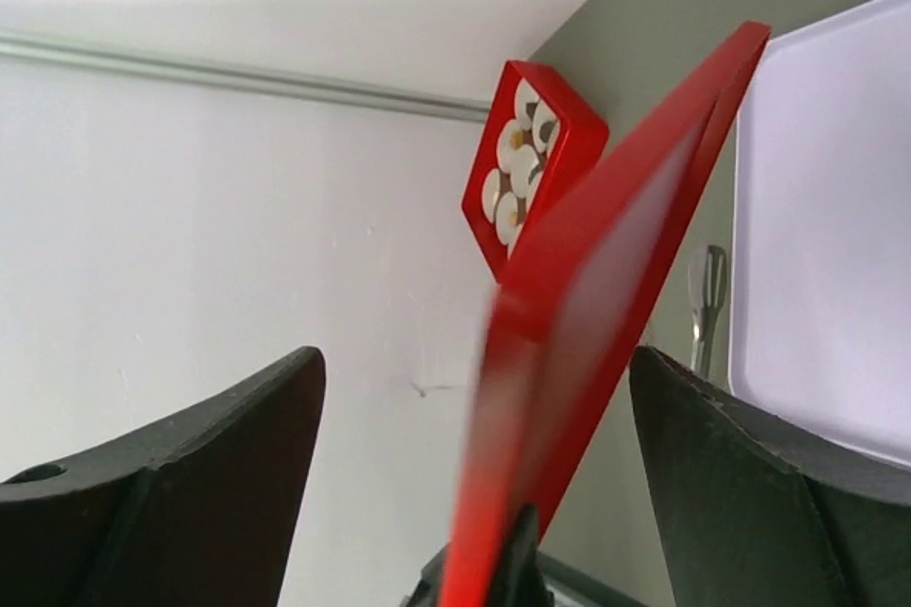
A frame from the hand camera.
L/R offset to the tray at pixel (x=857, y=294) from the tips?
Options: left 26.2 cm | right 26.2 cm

right 26.2 cm

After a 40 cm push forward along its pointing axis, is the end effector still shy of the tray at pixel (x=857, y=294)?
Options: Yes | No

No

